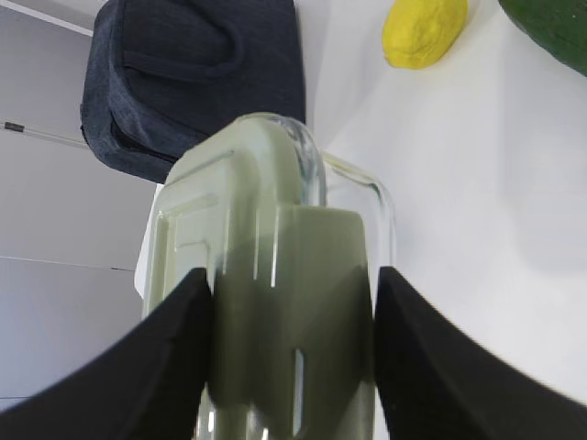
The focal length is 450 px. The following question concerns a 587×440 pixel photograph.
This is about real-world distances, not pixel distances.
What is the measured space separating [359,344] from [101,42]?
1.292ft

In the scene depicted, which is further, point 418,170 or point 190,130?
point 190,130

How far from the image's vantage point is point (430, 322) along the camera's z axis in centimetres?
8.9

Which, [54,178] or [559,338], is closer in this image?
[559,338]

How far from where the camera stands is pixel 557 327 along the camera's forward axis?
0.777ft

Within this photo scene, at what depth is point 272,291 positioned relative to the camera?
0.101 m

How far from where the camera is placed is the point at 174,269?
15.4 centimetres

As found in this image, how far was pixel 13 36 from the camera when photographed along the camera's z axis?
59.72 inches

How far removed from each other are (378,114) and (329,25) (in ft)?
0.500

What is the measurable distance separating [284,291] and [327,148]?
13.65 inches

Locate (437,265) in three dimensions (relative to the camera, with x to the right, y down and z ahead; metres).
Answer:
(0.097, 0.042, 0.306)

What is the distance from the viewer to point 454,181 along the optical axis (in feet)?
1.011

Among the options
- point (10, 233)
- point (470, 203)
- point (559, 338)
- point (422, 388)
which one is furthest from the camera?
point (10, 233)

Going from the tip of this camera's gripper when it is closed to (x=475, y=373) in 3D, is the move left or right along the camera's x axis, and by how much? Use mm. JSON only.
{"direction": "right", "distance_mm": 30}

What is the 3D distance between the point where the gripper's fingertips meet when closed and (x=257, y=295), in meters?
0.020

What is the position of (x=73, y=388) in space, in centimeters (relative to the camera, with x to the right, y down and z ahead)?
(-3.3, 2.8, 6.8)

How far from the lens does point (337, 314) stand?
0.339 feet

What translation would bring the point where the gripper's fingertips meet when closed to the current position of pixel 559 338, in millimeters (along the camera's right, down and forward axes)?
(138, 45, 114)

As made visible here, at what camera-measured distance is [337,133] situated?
1.412 feet

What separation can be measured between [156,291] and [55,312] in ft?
5.322

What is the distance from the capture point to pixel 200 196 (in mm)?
139

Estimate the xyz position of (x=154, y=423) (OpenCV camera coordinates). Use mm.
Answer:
(-21, 34, 69)

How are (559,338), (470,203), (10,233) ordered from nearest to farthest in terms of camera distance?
(559,338) < (470,203) < (10,233)

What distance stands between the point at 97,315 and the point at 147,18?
1.444 m

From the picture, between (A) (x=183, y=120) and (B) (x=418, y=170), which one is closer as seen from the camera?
(B) (x=418, y=170)

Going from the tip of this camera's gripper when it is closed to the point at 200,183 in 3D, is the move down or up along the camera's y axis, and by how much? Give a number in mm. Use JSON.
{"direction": "up", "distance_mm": 31}

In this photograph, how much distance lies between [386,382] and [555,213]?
19.3 centimetres
